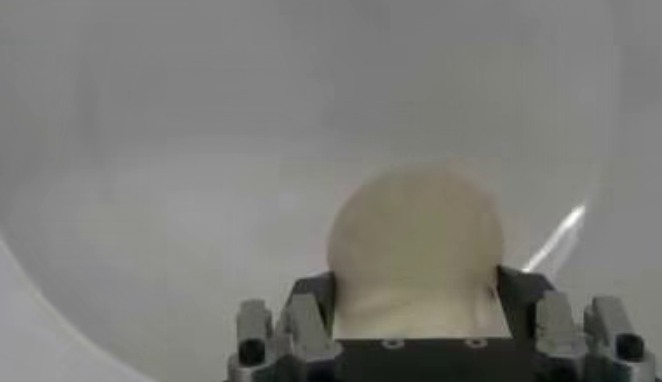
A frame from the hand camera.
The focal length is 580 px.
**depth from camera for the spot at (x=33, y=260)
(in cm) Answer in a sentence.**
I'd say 27.1 cm.

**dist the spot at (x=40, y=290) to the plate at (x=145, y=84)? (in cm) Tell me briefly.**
roughly 10.3 cm

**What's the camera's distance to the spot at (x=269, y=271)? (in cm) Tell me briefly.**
Approximately 30.2 cm.

